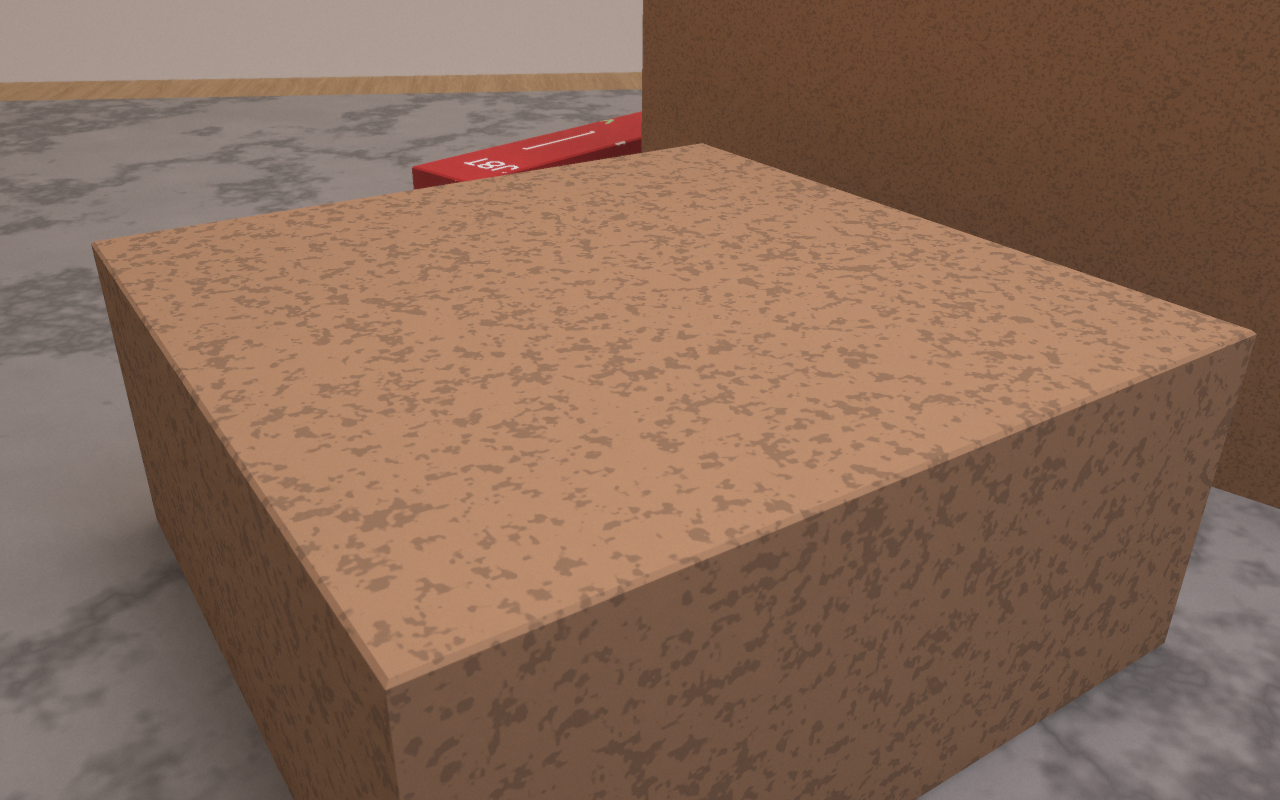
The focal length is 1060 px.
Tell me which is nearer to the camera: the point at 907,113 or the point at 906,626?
the point at 906,626

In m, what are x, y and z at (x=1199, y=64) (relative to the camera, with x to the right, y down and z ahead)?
(0.151, -0.091, 0.287)

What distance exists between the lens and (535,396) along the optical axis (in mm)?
191

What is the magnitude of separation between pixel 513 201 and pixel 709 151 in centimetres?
8.2

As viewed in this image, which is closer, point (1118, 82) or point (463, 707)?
point (463, 707)

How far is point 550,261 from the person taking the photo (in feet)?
0.833

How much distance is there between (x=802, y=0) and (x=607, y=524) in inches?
10.31

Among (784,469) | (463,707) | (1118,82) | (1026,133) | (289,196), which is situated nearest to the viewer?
(463,707)

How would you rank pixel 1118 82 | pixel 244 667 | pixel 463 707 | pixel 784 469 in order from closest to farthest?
pixel 463 707 < pixel 784 469 < pixel 244 667 < pixel 1118 82

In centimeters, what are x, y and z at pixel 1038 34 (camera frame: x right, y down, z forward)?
(11.7, -10.7, 31.2)

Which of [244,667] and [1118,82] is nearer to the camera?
[244,667]

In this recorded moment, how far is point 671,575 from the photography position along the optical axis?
146mm

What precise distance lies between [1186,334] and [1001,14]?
0.466 ft

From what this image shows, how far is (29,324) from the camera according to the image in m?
0.427

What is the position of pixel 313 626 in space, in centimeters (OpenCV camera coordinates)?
(-4.6, 3.2, 15.1)

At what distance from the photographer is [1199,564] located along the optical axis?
28.8 centimetres

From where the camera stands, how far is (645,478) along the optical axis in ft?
0.545

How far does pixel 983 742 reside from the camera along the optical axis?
0.729 feet

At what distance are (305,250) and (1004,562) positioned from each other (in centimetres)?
17.5

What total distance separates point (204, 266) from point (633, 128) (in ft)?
1.104

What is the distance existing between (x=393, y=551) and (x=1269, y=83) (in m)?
0.260

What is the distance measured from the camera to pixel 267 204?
0.574 meters

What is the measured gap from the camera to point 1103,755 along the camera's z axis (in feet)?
0.744
